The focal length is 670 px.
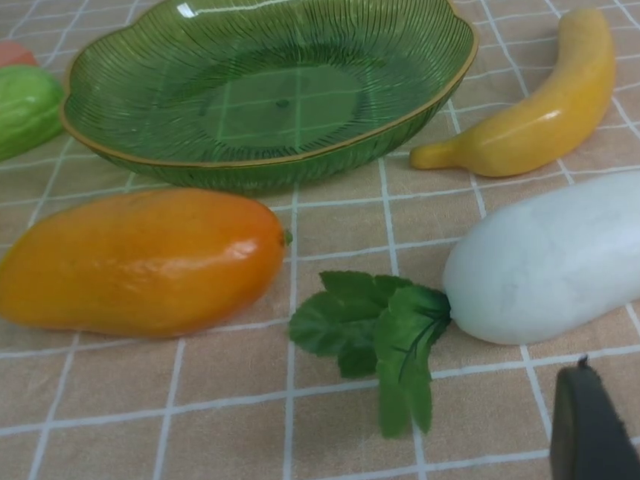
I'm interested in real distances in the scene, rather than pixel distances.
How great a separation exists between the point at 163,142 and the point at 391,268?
7.39 inches

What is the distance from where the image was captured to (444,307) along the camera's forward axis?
0.855 ft

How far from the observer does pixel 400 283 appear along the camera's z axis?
0.26 metres

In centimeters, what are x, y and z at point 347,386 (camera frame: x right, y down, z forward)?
(1.1, 5.9, 26.9)

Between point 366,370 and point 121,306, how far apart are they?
3.97 inches

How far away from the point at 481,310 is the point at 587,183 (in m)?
0.07

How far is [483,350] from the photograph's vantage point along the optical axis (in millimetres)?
271

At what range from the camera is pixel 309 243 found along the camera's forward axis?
339 millimetres

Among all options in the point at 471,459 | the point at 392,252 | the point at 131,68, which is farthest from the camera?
the point at 131,68

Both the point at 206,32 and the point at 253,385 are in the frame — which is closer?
the point at 253,385

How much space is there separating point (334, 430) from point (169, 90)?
11.93 inches

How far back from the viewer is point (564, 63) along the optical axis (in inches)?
14.70

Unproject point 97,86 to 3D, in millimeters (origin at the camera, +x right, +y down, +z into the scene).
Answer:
(-141, -98, 454)

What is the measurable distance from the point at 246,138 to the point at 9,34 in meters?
0.30

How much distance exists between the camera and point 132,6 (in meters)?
0.62

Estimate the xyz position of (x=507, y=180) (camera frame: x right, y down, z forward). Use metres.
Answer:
(0.099, -0.032, 0.352)

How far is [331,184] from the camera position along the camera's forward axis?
37.2cm

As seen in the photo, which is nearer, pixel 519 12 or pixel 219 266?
pixel 219 266

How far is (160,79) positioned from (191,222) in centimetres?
23.9

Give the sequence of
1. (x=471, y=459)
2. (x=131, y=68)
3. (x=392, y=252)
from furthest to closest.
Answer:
1. (x=131, y=68)
2. (x=392, y=252)
3. (x=471, y=459)

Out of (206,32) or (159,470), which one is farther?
(206,32)

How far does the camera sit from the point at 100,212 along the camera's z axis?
11.45 inches

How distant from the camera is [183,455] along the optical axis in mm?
260
